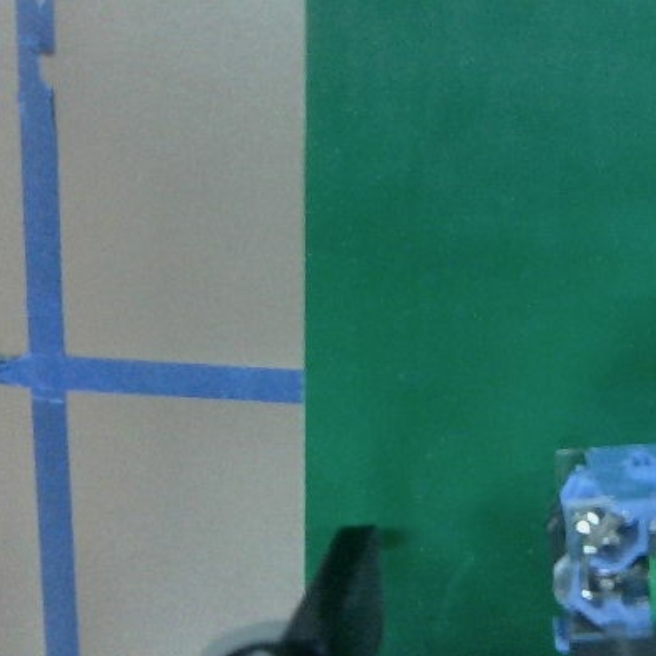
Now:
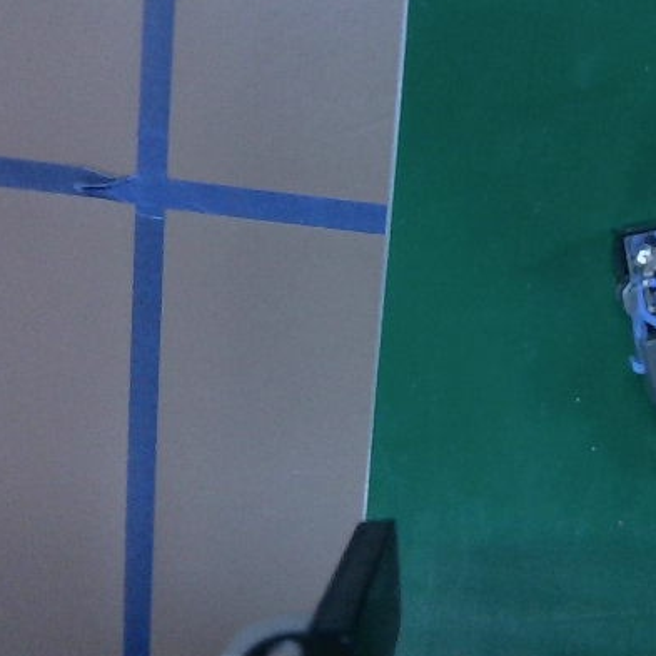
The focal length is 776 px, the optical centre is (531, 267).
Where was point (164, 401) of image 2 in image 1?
[82, 603]
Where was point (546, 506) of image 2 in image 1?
out of view
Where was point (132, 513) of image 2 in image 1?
out of view
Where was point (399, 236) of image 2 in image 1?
[311, 477]
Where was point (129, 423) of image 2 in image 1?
[45, 629]
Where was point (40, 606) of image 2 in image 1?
out of view
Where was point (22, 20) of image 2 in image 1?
out of view
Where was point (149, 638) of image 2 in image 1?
out of view
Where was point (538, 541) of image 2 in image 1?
out of view
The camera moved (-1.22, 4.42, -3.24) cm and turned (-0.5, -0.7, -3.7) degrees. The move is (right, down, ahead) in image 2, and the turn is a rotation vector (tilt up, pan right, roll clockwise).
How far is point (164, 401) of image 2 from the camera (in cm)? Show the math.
Match in image 1: (82, 603)
Lens distortion: small
Without the rotation = (82, 603) rotated by (0.5, 0.7, 3.7) degrees = (76, 564)
Disparity in y = 564 - 401 = 163 px
Pixels from centre = 564 - 267 = 297 px
Depth = (focal length * move down - pixels from centre * move ahead) / disparity = (776 * 4.42 - 297 * (-3.24)) / 163 = (3429.92 - (-962.28)) / 163 = 4392.2 / 163 = 26.9 cm
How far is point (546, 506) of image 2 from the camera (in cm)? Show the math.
Match in image 1: out of view, so can't triangulate
Estimated depth ≈ 19.5 cm
